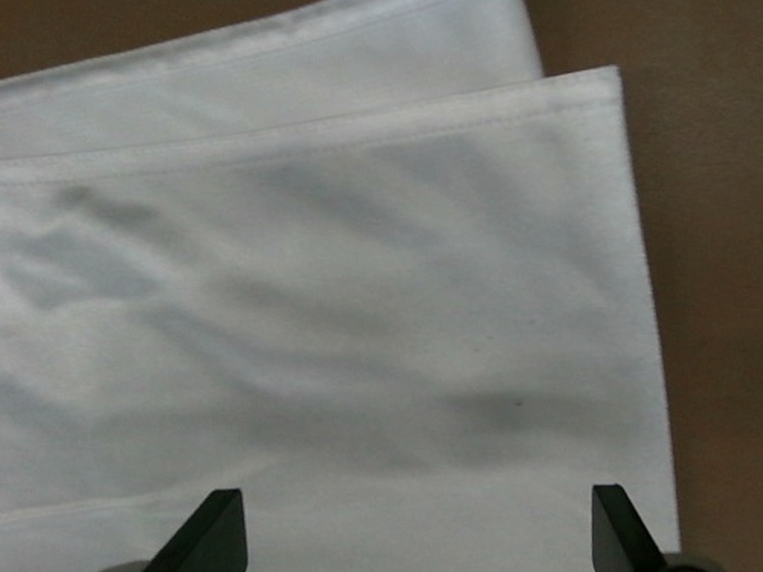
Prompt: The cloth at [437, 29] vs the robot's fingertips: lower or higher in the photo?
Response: higher

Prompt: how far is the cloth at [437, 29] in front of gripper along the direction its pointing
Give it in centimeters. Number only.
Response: 3.6

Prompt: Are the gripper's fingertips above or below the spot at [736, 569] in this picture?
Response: above

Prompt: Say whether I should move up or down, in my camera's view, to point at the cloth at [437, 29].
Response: up

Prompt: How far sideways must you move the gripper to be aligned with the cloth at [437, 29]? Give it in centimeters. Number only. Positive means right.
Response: 0.4

